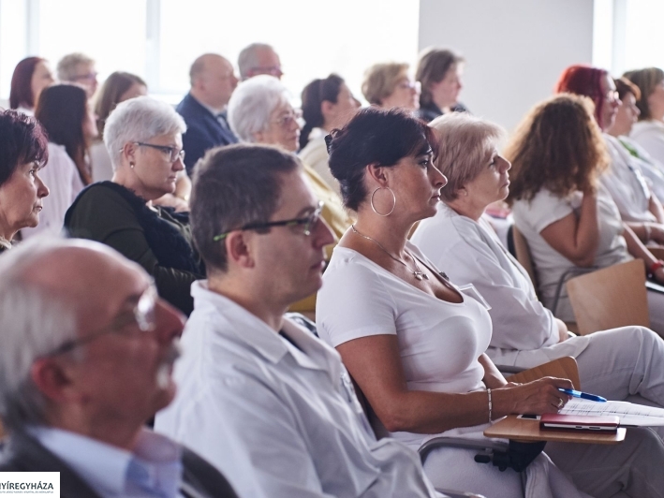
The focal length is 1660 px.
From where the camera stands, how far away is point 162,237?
197 inches

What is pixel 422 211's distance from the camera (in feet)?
13.1

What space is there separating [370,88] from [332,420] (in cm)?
794

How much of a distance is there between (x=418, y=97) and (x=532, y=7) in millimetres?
2500

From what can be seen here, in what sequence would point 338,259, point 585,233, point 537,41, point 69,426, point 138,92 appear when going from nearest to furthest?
point 69,426 < point 338,259 < point 585,233 < point 138,92 < point 537,41

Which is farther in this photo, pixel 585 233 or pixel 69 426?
pixel 585 233

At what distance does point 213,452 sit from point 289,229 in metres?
0.51

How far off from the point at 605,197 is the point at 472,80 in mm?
5715

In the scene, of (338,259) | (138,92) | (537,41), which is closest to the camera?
(338,259)

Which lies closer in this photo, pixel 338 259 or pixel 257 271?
pixel 257 271

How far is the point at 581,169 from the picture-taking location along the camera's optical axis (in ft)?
21.7

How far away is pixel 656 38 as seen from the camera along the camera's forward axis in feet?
46.2

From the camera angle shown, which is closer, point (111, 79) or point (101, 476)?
point (101, 476)

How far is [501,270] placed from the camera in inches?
190

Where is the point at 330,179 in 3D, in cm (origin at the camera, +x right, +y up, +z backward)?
(-1, 35, -822)

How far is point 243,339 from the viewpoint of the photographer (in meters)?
2.44

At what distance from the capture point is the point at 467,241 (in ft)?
15.7

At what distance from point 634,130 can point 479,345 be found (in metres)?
7.50

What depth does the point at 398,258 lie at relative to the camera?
3951 millimetres

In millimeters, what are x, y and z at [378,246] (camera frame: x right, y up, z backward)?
(110, 5, -3895)

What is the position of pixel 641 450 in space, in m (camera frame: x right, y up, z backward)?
(0.75, -0.49, -4.00)

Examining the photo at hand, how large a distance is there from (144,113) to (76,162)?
2175 millimetres

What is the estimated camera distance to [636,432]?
4.00 meters
